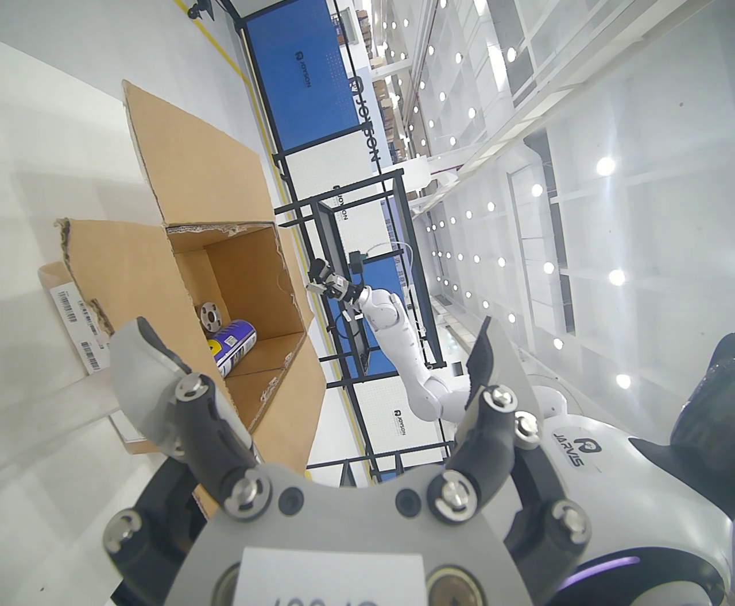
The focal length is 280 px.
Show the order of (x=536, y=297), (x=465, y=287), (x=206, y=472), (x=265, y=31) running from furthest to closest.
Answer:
(x=465, y=287) > (x=536, y=297) > (x=265, y=31) > (x=206, y=472)

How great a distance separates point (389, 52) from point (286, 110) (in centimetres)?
322.4

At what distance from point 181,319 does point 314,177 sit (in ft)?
10.713

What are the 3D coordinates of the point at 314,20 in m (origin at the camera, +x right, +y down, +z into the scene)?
(-0.389, -3.038, 2.716)

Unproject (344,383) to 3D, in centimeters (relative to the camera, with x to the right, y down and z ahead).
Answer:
(-2.9, 33.9, 123.4)

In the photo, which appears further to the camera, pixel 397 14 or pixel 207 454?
pixel 397 14

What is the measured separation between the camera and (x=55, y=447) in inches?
9.40

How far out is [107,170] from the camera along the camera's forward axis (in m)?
0.361

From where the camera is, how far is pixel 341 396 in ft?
11.421

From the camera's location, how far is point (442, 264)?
6.670 m

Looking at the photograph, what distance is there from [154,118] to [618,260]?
16.770ft

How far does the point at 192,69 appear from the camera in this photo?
182.5 cm

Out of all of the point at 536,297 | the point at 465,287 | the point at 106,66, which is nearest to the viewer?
the point at 106,66

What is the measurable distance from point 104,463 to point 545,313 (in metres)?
5.829

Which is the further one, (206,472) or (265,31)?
(265,31)

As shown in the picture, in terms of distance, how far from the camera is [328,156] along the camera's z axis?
3.046 meters

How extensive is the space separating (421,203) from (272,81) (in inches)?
167.03

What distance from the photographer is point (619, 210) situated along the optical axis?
3.419 m

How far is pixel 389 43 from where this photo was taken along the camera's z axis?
453.8cm

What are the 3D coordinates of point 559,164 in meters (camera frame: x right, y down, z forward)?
(3.199, -2.197, 4.033)

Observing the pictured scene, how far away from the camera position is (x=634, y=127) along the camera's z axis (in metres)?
3.000

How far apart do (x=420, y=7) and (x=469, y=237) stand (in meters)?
4.104
